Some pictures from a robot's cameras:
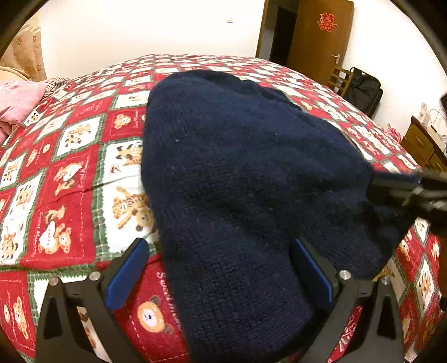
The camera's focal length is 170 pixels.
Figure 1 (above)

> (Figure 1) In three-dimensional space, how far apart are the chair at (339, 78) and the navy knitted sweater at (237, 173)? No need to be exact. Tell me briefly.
About 2.33m apart.
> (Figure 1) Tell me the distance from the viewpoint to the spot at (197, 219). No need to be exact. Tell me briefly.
It's about 0.09m away.
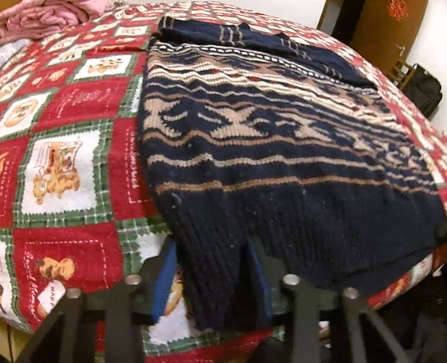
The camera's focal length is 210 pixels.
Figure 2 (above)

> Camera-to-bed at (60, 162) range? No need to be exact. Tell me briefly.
About 0.12m.
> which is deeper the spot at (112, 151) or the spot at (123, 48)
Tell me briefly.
That would be the spot at (123, 48).
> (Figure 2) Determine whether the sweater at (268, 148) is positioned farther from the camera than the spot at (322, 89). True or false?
false
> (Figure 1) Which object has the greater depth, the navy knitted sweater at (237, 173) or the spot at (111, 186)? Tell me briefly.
The more distant is the spot at (111, 186).
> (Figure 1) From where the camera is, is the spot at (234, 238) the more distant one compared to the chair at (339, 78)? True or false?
false
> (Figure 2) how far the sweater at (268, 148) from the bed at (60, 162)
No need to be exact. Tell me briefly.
roughly 0.16m
